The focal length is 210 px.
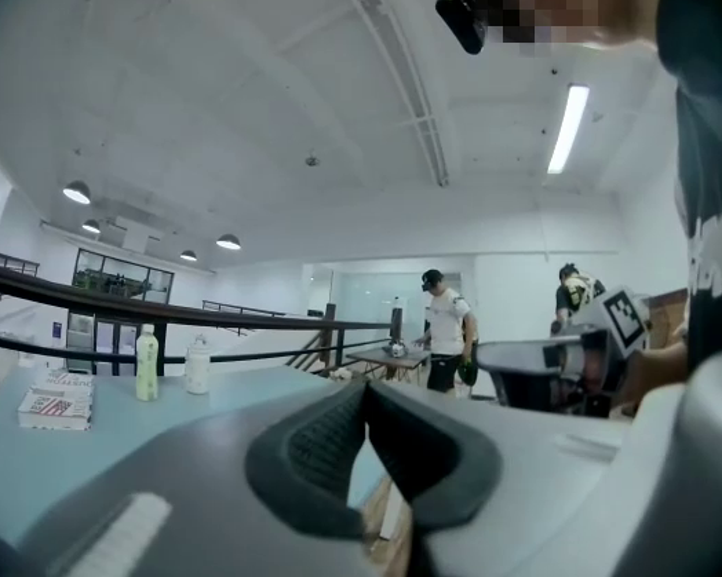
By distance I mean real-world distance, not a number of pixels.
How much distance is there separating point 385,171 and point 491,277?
8.500ft

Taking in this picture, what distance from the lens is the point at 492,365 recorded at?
165 millimetres

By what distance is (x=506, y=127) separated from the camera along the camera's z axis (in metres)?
1.954

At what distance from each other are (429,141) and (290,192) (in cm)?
309.6

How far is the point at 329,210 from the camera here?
4.351 m

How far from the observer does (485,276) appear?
2.968 m

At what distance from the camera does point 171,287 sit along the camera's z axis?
5.316 meters

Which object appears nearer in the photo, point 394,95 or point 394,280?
point 394,95

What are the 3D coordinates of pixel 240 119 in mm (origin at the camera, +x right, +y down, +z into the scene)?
(-1784, -2471, 2264)

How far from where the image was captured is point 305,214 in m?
4.639

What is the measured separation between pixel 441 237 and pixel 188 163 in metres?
5.042

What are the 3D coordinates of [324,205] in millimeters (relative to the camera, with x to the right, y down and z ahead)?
(-823, -1856, 4424)

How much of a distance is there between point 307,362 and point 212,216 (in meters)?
4.882

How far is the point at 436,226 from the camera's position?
11.058ft

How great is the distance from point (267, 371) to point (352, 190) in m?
4.030

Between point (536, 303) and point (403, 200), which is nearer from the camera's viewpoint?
point (536, 303)

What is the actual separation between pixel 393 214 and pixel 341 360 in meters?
2.877

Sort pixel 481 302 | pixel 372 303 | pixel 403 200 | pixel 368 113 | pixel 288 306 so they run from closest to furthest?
pixel 368 113 < pixel 481 302 < pixel 403 200 < pixel 288 306 < pixel 372 303

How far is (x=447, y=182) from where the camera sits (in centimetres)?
327.2

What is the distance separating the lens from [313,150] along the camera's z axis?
2.954 m

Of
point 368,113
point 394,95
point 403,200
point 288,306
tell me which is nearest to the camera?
point 394,95

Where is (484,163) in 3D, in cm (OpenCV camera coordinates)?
(198.5, -200.2, 272.3)
